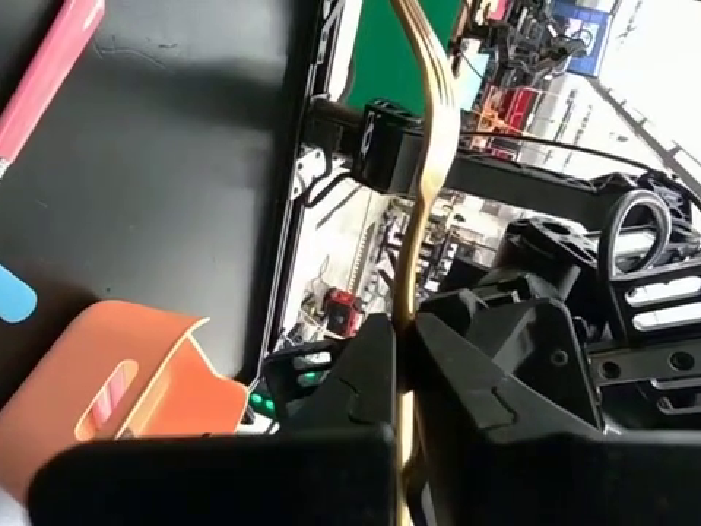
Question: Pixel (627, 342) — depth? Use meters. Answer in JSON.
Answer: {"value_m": 0.174}

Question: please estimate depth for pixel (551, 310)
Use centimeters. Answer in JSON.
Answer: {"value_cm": 16.5}

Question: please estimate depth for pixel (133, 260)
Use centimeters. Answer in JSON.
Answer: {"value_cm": 35.5}

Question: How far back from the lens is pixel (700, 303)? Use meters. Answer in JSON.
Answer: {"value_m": 0.164}

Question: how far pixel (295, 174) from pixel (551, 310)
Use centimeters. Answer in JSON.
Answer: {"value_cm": 43.5}

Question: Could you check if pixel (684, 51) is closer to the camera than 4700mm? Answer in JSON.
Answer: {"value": true}

